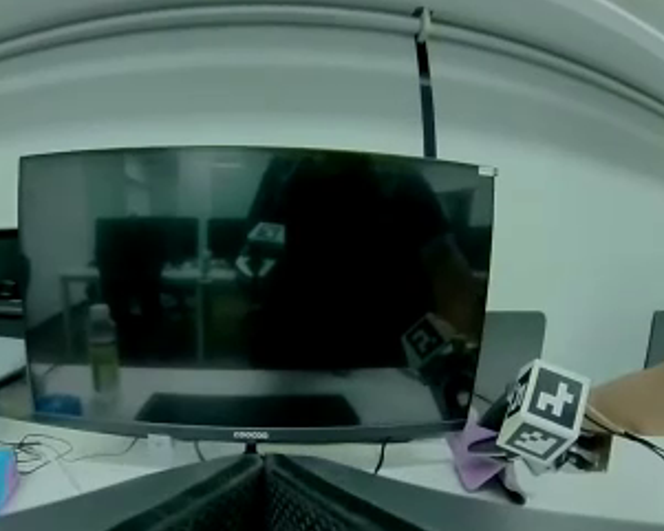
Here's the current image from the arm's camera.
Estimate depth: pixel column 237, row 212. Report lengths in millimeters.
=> Depth: 379 millimeters.
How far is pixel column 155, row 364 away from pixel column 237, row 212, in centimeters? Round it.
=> Roughly 22 centimeters in a straight line.
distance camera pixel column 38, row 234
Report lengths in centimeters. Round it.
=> Estimated at 33 centimeters.
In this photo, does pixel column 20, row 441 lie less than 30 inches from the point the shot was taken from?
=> Yep
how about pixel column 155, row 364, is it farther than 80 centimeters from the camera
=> Nope
